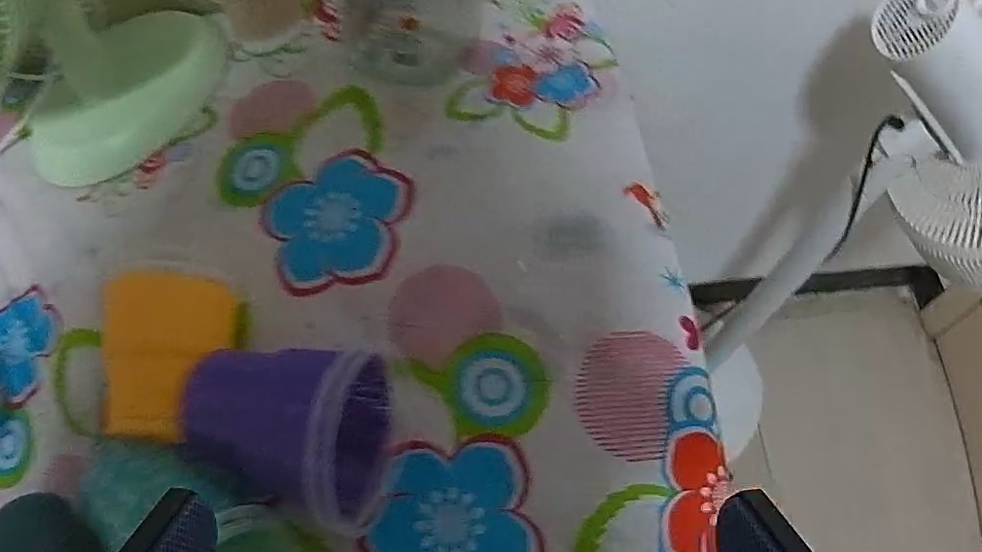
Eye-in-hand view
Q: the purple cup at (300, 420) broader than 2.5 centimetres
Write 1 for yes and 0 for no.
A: 1
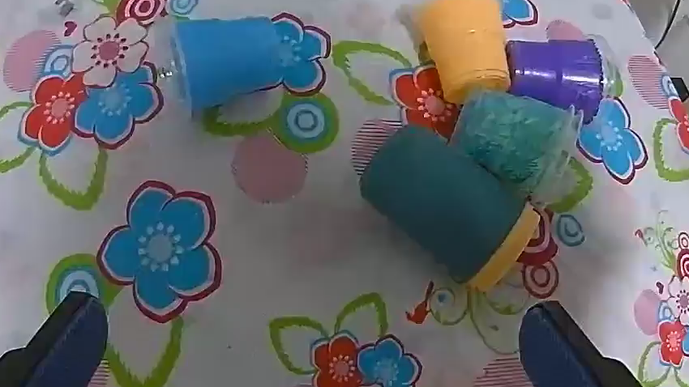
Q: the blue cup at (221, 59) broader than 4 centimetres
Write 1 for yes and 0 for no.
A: 1
